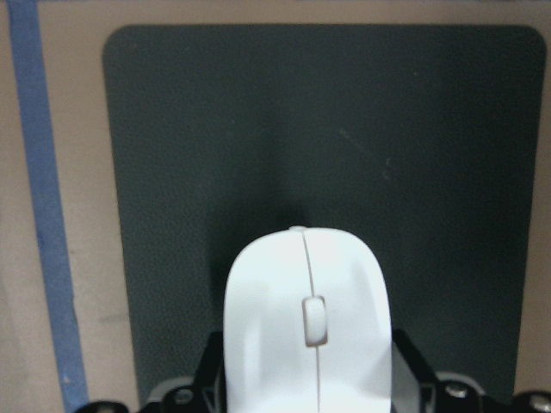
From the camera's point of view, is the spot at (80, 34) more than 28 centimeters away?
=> no
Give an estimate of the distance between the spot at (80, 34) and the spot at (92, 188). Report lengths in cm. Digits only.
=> 5
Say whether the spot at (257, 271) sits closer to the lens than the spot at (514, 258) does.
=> yes
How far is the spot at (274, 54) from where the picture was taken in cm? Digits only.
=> 14
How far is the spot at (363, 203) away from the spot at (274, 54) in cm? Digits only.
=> 7
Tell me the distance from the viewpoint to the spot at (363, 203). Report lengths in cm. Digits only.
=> 16
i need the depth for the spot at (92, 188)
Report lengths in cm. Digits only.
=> 14
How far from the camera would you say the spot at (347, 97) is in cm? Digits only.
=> 15
